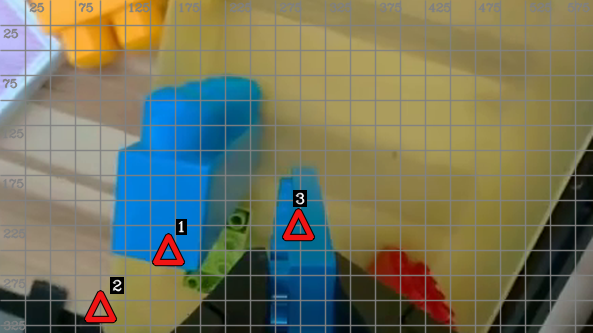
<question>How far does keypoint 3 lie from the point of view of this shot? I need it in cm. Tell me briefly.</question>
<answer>Maybe 11.0 centimetres.</answer>
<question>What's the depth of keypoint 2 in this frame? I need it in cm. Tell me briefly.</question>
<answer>Roughly 30.1 centimetres.</answer>
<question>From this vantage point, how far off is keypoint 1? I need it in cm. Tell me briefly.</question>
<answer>Its depth is about 14.4 centimetres.</answer>
